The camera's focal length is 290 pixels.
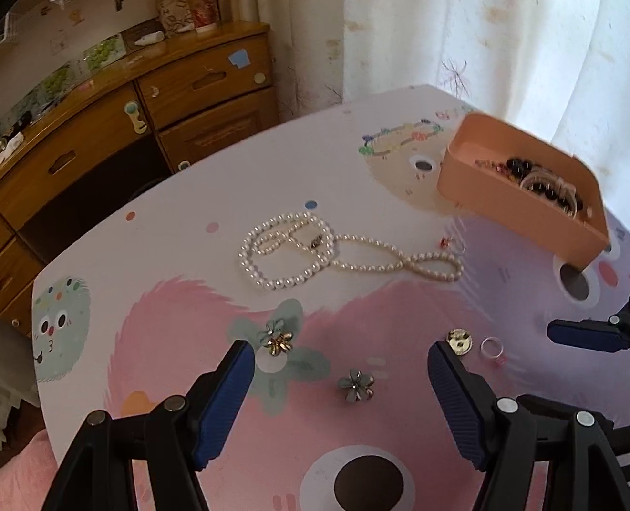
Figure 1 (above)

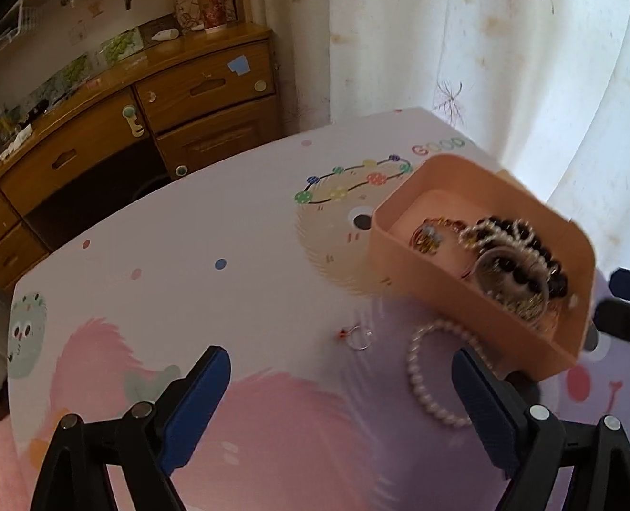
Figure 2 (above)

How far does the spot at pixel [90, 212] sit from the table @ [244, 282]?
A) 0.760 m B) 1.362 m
A
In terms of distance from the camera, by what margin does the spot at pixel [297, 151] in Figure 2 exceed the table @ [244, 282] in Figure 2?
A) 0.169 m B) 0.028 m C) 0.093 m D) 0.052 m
C
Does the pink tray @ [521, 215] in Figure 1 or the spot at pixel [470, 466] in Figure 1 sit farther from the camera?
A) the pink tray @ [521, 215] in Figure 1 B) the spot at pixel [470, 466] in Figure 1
A
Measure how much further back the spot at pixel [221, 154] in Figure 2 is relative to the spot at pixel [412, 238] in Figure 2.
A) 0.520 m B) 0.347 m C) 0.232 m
A
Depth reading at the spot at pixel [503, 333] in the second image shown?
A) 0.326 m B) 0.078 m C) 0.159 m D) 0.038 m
C
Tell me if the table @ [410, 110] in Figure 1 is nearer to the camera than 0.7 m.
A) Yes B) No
A
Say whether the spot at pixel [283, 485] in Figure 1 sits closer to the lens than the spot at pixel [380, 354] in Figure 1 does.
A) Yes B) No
A
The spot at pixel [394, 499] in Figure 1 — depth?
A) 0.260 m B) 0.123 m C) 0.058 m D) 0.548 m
B
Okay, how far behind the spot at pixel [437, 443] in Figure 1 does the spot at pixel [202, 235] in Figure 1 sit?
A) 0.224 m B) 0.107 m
B
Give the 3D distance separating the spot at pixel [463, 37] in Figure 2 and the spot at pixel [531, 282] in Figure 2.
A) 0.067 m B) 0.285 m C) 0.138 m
B
